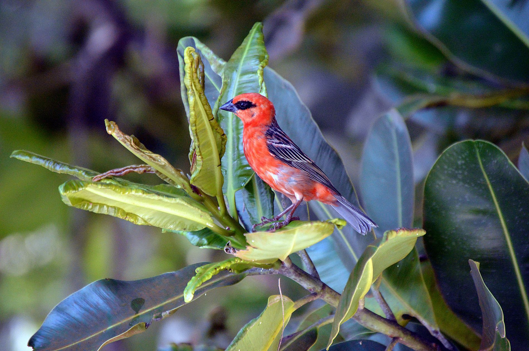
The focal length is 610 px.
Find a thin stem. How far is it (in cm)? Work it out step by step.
Location: (361, 313)
Opposite edges: (280, 267), (436, 350)
Size in pixels = sqrt((436 - 280)^2 + (350 - 267)^2) = 177 px
Physical size: about 10.2 cm
Distance = focal length * physical size / size in pixels = 610 * 10.2 / 177 = 35.2 cm
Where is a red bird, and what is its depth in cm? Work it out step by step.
Location: (286, 162)
Opposite edges: (229, 100), (362, 233)
Size in pixels = sqrt((362 - 229)^2 + (233 - 100)^2) = 188 px
Physical size: about 12.1 cm
Distance = focal length * physical size / size in pixels = 610 * 12.1 / 188 = 39.3 cm
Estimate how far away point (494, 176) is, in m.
0.387
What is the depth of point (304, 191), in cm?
39.6
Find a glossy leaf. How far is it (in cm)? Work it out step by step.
Location: (326, 156)
Opposite edges: (266, 67), (374, 310)
Size in pixels = sqrt((374 - 266)^2 + (310 - 67)^2) = 266 px
Physical size: about 18.6 cm
Distance = focal length * physical size / size in pixels = 610 * 18.6 / 266 = 42.7 cm
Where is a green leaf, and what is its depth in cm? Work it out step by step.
Location: (394, 212)
Opposite edges: (380, 117), (431, 331)
Size in pixels = sqrt((431 - 380)^2 + (331 - 117)^2) = 220 px
Physical size: about 16.5 cm
Distance = focal length * physical size / size in pixels = 610 * 16.5 / 220 = 45.8 cm
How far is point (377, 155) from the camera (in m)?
0.474
